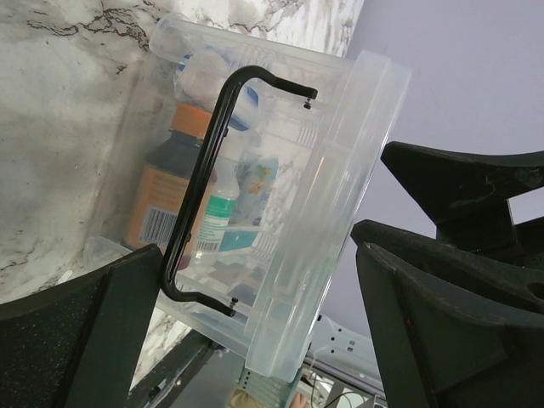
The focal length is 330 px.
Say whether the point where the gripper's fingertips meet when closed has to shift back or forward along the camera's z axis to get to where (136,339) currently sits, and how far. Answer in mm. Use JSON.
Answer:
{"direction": "back", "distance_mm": 29}

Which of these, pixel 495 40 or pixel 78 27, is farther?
pixel 495 40

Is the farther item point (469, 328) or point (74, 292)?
point (74, 292)

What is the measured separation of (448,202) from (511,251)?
0.162 ft

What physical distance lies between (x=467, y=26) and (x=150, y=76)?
73.6cm

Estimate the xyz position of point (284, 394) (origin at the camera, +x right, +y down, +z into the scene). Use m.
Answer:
(0.027, 0.553, 0.983)

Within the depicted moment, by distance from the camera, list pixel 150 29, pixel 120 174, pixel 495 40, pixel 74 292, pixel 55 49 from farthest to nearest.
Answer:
pixel 495 40 > pixel 120 174 > pixel 150 29 > pixel 55 49 > pixel 74 292

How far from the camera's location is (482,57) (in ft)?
2.220

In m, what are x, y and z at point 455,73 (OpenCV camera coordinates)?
(0.379, -0.284, 0.694)

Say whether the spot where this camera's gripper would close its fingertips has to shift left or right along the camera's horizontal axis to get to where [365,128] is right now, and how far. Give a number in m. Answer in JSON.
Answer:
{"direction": "right", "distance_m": 0.045}

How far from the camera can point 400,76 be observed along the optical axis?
143 millimetres

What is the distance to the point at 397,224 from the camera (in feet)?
2.559

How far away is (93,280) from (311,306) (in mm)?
90

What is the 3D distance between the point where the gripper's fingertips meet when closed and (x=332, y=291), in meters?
0.729

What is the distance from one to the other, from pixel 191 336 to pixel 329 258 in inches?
13.84

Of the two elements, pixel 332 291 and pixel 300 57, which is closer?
pixel 300 57

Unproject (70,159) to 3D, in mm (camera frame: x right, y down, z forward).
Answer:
(-97, -23, 157)

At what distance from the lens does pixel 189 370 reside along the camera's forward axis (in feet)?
1.536

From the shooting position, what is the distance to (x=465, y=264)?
148 millimetres

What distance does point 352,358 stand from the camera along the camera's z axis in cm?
50.3

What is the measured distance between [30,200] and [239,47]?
0.119 meters

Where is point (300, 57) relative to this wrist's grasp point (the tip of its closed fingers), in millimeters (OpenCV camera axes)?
(19, -87, 3)

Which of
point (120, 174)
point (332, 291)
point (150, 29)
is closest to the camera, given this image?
point (150, 29)

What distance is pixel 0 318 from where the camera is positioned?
6.7 centimetres

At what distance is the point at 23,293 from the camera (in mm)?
160

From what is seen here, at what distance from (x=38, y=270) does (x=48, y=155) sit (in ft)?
0.196

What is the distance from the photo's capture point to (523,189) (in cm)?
21.3
